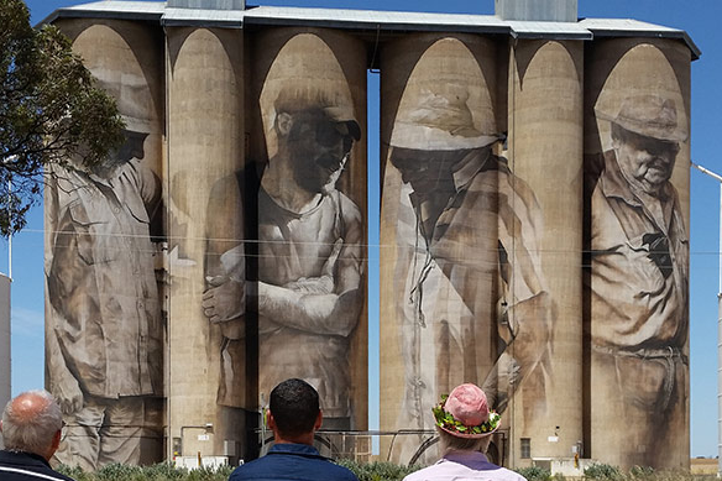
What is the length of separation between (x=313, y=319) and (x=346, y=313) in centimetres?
153

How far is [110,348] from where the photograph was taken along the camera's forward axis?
47.9 metres

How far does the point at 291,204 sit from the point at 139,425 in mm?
11294

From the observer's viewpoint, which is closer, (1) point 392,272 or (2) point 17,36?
(2) point 17,36

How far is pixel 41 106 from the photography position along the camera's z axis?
23194mm

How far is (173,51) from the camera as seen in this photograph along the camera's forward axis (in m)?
49.5

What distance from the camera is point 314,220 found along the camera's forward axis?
49846 millimetres

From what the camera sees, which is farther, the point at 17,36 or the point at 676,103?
the point at 676,103

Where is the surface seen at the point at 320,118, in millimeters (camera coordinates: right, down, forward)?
(-1735, -5285, 49896)

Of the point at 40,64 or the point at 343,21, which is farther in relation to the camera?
the point at 343,21

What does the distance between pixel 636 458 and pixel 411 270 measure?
41.2 feet

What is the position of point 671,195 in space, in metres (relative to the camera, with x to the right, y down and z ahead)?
(13.86, -1.98, 51.50)

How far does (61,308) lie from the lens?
48.5 m

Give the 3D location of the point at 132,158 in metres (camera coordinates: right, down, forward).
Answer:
(-9.78, -3.50, 49.57)

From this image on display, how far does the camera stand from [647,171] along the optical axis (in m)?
51.3

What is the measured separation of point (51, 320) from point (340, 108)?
15.3 meters

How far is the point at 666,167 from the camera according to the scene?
51.5 m

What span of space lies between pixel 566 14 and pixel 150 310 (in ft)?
75.1

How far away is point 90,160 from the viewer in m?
24.3

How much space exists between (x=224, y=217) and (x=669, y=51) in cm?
2141

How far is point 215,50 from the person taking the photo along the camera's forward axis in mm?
49023
